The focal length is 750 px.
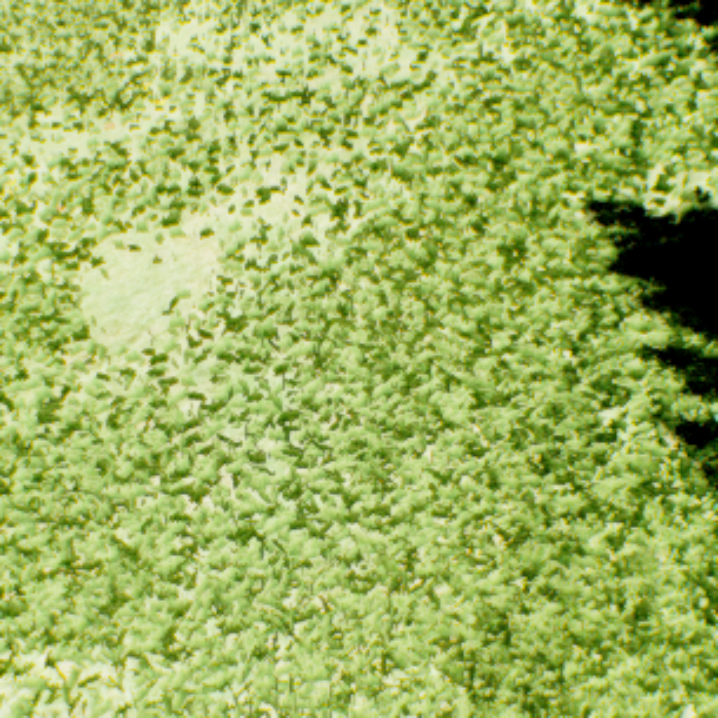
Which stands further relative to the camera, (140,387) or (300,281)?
(300,281)

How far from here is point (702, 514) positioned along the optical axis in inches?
145

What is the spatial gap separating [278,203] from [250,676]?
382cm

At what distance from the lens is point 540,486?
3791 millimetres

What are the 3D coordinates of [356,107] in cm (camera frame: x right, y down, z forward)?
(-7, -218, 700)

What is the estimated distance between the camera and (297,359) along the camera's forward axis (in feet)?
14.9

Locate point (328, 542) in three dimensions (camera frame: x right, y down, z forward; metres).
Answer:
(-0.16, 0.89, 3.54)

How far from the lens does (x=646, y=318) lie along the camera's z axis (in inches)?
186

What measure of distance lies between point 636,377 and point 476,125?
9.77 ft

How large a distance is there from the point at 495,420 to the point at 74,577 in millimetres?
2285

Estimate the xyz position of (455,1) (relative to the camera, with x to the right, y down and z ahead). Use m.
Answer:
(0.93, -3.61, 8.36)

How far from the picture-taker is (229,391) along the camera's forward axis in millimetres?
4253

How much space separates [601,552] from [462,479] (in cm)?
73

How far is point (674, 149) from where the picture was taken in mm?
6054

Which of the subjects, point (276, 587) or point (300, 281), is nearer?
point (276, 587)

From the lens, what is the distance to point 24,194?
648 centimetres

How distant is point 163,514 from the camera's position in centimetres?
370

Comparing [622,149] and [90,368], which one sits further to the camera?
[622,149]

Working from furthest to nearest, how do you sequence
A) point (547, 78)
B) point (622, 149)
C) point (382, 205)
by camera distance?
point (547, 78)
point (622, 149)
point (382, 205)

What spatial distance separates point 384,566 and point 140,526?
123 centimetres

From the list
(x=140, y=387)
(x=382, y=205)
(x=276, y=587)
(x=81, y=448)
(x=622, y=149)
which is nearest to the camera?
(x=276, y=587)

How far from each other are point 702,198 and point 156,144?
4469 mm

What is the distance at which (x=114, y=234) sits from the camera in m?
5.80
